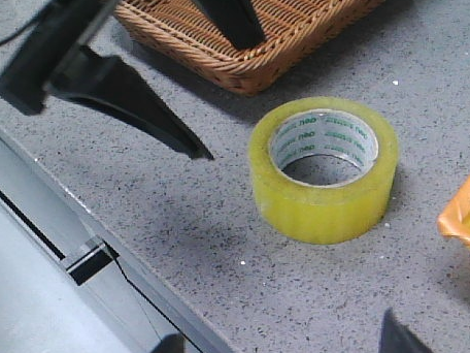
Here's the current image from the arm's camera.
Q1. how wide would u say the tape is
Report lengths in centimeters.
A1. Somewhere near 10.1 centimeters.

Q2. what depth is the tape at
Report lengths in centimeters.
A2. Its depth is about 40.6 centimeters.

